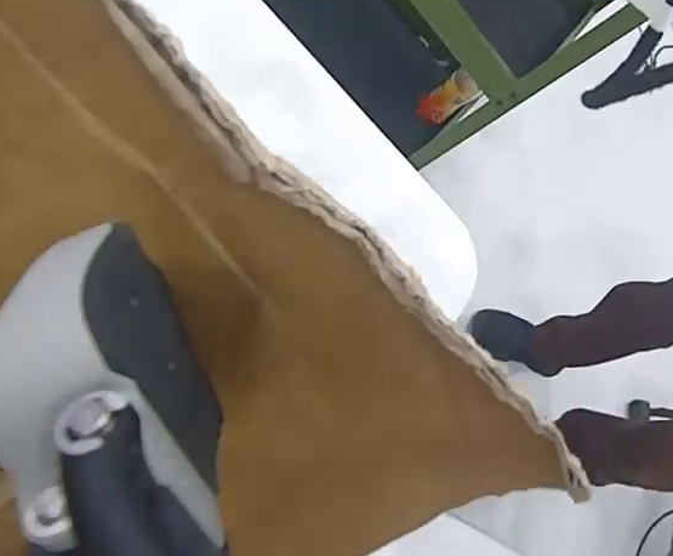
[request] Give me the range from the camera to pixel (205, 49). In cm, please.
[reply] 40.4cm
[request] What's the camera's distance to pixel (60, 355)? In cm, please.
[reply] 8.9cm
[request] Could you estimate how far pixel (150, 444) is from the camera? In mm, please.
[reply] 84mm
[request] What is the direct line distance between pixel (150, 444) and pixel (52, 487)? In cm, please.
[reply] 1.5cm
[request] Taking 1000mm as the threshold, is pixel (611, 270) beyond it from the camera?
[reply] yes
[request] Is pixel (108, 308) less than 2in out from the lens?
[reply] no
